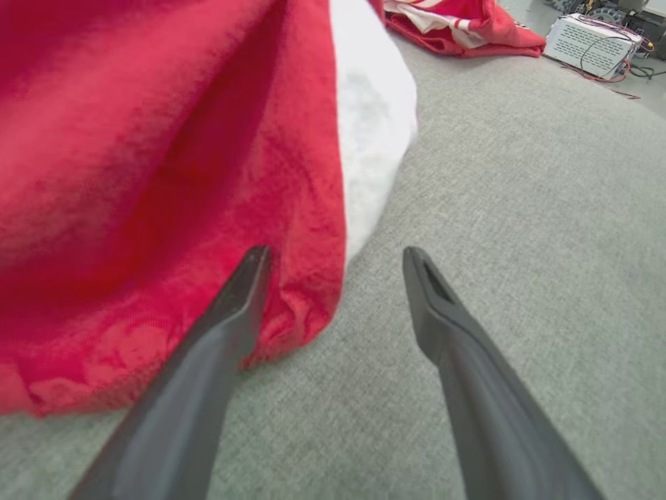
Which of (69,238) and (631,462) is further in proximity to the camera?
(631,462)

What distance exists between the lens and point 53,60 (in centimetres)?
6.7

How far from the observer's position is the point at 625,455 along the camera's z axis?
118 millimetres

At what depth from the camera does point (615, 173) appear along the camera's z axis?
234 mm

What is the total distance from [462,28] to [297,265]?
28.6 centimetres

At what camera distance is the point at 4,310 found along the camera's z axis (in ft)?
0.258

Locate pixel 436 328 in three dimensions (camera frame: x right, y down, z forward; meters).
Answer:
(0.025, 0.018, 0.082)

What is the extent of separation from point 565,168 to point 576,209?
0.041 meters

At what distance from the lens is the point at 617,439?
12.0 centimetres

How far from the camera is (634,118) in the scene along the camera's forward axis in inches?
12.24

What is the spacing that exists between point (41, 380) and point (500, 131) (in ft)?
0.881

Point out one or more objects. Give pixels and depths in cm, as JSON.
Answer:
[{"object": "white vented box", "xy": [591, 45], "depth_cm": 143.1}]

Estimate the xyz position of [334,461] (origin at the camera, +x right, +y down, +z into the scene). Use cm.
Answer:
(0.0, 5.8, 9.5)

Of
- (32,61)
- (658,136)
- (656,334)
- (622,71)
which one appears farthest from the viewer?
(622,71)

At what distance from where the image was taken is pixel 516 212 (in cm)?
18.0

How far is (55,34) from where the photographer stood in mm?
66

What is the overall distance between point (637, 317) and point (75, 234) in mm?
221

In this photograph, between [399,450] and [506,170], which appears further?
[506,170]
